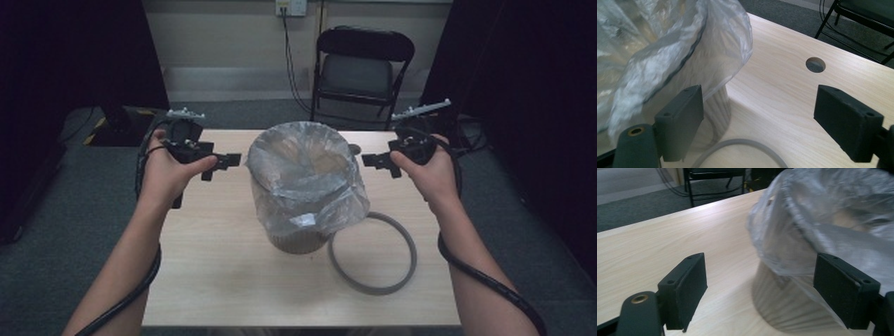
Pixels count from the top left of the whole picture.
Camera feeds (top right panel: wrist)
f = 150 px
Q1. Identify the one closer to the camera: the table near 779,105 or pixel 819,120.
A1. Pixel 819,120.

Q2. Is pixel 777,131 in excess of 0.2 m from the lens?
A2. Yes.

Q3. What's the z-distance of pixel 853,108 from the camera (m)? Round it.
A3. 0.07 m.

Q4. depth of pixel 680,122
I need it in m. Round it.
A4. 0.07 m.

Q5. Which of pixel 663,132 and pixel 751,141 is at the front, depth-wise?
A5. Pixel 663,132.

